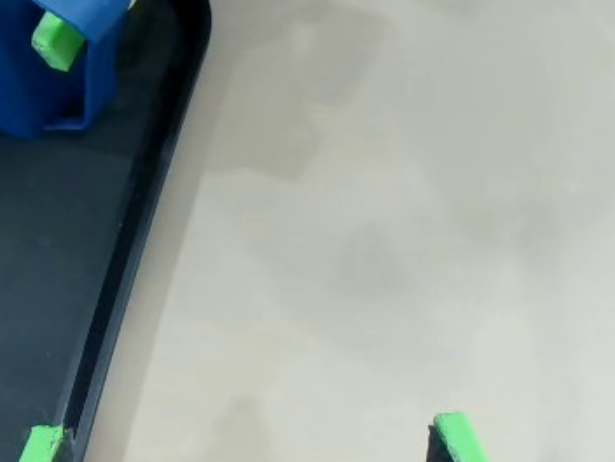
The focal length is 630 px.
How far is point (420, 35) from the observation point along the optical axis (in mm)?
310

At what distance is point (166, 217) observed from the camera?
0.858 ft

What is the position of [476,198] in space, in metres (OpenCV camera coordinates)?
(0.077, -0.015, 0.282)

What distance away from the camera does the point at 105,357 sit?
0.227 m

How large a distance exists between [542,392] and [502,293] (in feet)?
0.154

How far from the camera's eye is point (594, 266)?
0.913ft

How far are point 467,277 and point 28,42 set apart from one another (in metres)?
0.200

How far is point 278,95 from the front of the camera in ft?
0.944

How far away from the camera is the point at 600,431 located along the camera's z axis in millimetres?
252

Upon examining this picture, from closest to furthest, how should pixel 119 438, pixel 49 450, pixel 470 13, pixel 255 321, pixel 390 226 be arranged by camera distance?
pixel 49 450 → pixel 119 438 → pixel 255 321 → pixel 390 226 → pixel 470 13

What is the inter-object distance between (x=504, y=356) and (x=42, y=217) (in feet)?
0.673

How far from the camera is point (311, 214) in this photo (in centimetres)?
27.0

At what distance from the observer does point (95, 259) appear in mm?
248

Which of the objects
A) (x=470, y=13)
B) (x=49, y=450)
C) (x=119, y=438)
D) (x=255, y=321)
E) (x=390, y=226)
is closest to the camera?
(x=49, y=450)

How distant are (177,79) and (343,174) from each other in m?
0.087

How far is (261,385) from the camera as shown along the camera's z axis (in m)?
0.242

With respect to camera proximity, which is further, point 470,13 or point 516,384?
point 470,13

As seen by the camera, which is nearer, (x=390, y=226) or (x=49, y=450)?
(x=49, y=450)

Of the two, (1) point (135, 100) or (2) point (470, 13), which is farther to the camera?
(2) point (470, 13)

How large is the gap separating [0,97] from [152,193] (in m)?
0.074

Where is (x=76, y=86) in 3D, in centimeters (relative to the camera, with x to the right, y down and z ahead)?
(-9.9, -6.4, 25.7)

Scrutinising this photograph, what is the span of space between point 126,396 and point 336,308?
3.60 inches

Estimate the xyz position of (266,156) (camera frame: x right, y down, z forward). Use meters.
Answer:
(-0.018, -0.033, 0.276)
